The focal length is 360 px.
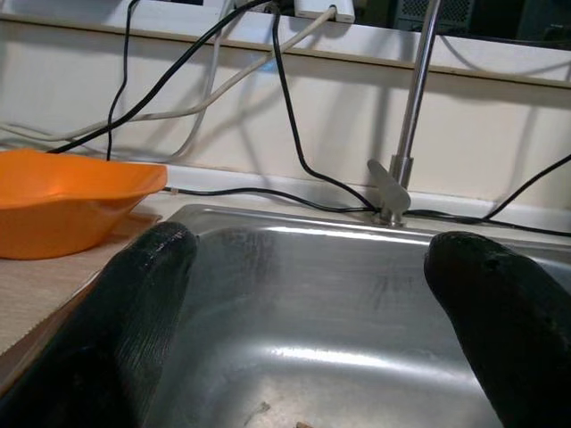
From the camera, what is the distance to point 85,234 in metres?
0.255

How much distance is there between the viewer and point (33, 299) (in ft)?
0.674

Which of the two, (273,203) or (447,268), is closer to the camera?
(447,268)

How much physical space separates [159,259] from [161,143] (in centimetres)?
45.3

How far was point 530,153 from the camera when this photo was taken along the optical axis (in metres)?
0.493

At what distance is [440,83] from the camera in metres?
0.467

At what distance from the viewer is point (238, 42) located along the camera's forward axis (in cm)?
43.3

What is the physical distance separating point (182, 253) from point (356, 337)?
39.9 centimetres

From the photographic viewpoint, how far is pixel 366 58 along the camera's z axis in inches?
17.28

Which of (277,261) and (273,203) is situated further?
(273,203)

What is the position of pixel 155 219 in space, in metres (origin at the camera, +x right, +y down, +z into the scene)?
(-0.132, 0.010, 0.362)

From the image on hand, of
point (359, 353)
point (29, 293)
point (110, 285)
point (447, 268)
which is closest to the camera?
point (110, 285)

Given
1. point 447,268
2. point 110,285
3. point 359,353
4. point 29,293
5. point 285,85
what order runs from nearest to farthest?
1. point 110,285
2. point 447,268
3. point 29,293
4. point 285,85
5. point 359,353

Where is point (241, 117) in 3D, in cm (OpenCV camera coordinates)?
(-6.1, -12.5, 48.4)

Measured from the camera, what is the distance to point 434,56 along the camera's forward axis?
43.0cm

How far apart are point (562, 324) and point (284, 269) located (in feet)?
1.194

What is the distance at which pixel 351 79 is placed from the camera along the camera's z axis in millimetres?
470

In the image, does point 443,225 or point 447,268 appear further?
point 443,225

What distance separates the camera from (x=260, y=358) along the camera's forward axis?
41.8cm

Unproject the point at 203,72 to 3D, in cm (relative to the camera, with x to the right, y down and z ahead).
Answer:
(-10.9, -18.0, 47.0)

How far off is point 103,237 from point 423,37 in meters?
0.380

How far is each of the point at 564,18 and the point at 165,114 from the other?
1.798 ft

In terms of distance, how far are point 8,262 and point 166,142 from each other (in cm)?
27.9
